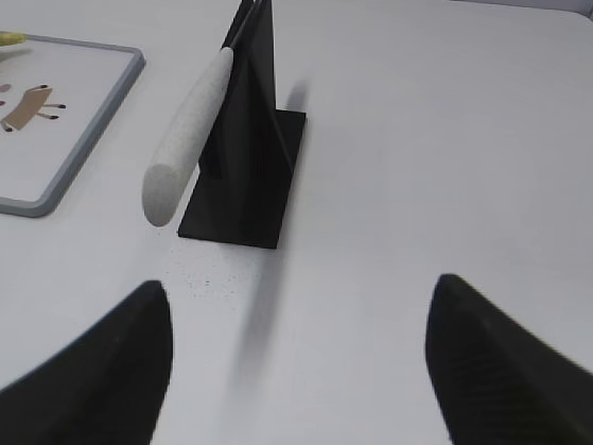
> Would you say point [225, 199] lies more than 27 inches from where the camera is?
No
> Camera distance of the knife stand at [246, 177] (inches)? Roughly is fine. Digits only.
16
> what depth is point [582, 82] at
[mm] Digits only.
528
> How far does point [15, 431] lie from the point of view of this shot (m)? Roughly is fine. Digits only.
0.07
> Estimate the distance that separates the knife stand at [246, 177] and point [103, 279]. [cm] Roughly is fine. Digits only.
13
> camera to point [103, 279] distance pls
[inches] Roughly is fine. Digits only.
15
